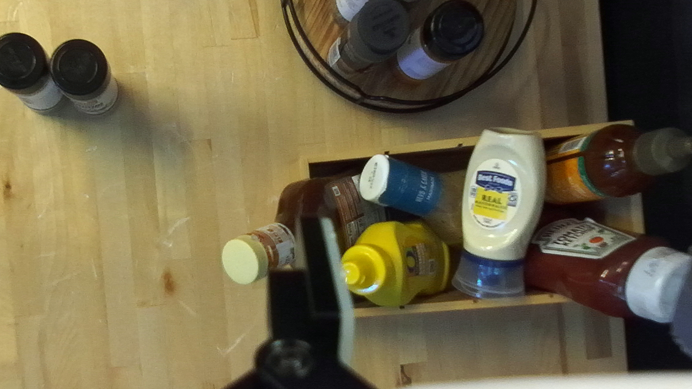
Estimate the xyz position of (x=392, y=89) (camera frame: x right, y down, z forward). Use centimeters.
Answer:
(4.2, -10.0, 63.5)

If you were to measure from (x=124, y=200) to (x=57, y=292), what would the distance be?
0.353ft

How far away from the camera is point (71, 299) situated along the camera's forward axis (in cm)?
57.2

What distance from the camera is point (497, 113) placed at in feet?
2.26

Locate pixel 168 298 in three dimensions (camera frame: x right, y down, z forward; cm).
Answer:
(-17.0, 9.9, 59.6)

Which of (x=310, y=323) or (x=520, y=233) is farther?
(x=520, y=233)

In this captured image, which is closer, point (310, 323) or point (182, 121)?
point (310, 323)

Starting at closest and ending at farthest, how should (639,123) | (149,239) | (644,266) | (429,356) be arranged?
(644,266) → (149,239) → (429,356) → (639,123)

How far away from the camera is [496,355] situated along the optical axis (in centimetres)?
67.2

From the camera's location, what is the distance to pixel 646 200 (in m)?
0.90

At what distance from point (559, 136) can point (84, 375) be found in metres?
0.47

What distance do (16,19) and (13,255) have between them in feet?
0.73

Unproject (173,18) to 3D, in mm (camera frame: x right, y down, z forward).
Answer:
(-167, -170, 612)

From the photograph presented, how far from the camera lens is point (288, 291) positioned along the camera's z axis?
0.469 feet

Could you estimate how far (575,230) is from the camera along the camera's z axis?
561mm

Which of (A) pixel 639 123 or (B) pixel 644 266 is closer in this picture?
(B) pixel 644 266

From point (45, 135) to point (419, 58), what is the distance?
0.35m

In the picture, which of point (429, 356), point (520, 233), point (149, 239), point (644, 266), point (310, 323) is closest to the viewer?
point (310, 323)

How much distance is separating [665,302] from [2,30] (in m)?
0.59

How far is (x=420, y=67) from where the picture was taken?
0.58m

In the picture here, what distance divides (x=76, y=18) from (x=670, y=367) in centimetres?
71.6

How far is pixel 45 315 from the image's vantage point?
0.57 meters

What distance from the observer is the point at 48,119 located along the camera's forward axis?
1.892 feet
